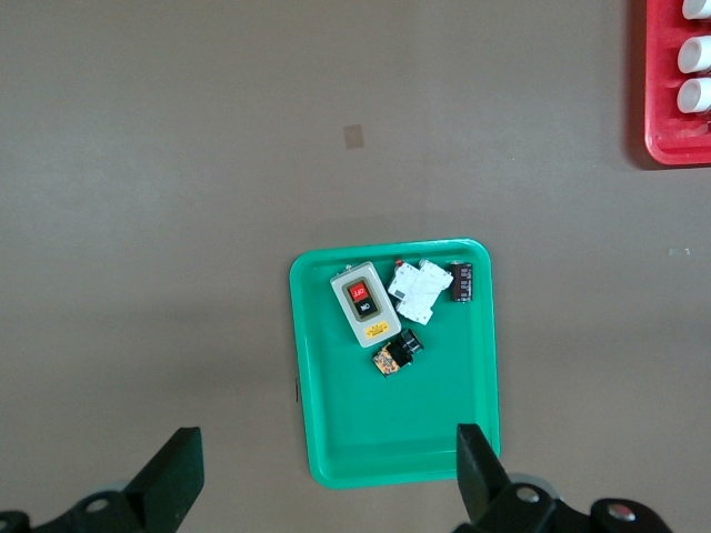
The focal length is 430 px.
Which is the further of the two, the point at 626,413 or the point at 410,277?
the point at 626,413

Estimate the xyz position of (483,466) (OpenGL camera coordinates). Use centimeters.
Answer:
(3.5, -5.4, -11.9)

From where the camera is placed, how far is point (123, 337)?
0.592 meters

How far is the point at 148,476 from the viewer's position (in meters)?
0.117

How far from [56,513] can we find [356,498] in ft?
1.430

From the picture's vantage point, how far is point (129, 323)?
59.0cm

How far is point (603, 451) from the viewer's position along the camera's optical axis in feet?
2.038

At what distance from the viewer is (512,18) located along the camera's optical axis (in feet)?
1.806

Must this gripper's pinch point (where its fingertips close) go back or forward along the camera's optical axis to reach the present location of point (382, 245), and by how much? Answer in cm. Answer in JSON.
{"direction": "forward", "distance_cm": 40.0}

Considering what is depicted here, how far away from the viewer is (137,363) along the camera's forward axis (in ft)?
1.958

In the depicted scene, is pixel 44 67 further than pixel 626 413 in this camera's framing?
No

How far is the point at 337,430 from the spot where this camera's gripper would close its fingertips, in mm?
475

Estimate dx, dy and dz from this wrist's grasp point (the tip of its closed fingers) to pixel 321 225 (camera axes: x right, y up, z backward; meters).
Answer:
(-0.040, 0.123, -0.413)

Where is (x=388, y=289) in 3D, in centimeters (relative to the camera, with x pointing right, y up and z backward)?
(3.8, -2.3, -55.8)

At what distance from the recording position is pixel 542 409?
61.2 centimetres

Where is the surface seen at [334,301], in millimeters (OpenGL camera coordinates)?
(-33, -41, -585)

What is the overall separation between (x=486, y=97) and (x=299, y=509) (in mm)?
633

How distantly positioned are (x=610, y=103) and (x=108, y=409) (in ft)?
2.641

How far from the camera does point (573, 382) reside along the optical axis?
0.609 meters

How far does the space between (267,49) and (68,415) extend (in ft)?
1.884

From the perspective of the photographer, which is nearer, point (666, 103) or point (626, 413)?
point (666, 103)

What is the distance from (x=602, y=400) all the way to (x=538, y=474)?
0.143 m

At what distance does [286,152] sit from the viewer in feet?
1.857

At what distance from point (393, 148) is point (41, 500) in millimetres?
708

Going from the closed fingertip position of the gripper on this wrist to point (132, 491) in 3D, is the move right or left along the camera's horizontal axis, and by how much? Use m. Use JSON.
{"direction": "left", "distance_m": 0.050}
